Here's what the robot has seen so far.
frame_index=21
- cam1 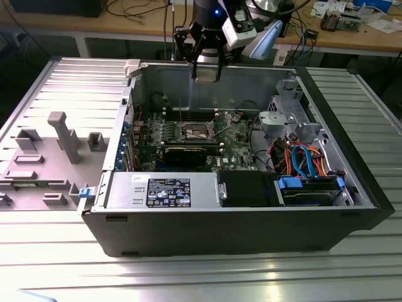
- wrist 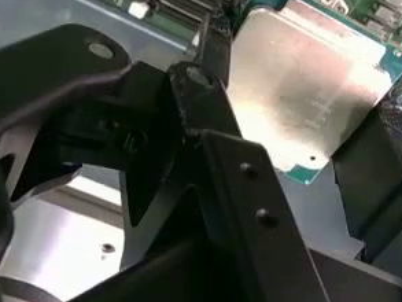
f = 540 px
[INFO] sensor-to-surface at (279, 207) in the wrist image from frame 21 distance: 8.2 cm
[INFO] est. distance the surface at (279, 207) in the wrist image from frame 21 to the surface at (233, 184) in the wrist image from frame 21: 0.8 cm
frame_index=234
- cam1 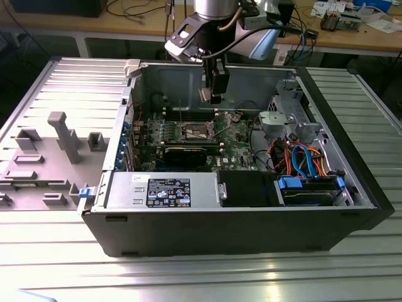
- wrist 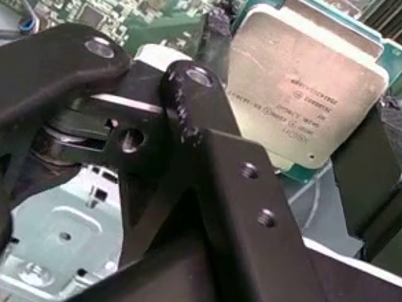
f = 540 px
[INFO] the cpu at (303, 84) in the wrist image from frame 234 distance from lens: 14.1 cm
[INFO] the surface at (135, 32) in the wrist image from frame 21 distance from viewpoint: 32.5 cm
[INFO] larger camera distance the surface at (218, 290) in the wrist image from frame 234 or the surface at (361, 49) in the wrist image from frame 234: the surface at (361, 49) in the wrist image from frame 234
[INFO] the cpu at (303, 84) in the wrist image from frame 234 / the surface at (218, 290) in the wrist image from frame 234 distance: 8.0 cm
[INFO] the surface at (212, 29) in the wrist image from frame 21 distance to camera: 13.7 cm
